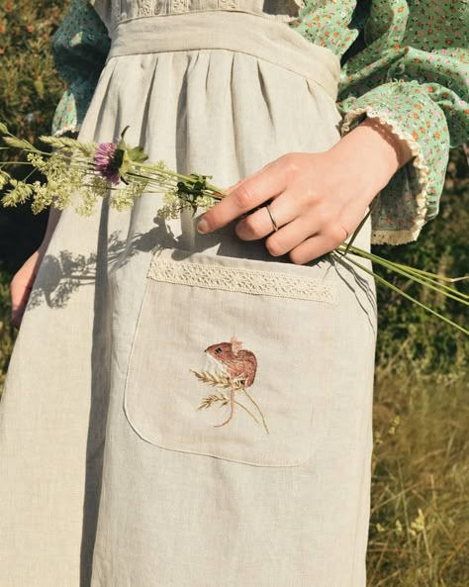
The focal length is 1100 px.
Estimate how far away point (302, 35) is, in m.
0.97
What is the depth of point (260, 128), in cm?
92.4
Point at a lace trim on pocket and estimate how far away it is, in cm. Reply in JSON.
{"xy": [242, 281], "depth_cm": 86.4}
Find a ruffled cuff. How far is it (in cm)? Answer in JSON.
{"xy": [419, 171], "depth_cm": 94.9}
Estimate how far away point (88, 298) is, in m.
0.95
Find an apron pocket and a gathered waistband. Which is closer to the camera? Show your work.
Apron pocket: at (233, 358), depth ≈ 85.3 cm
Gathered waistband: at (229, 39), depth ≈ 94.4 cm
Comparison: 85.3 < 94.4
Closer: apron pocket
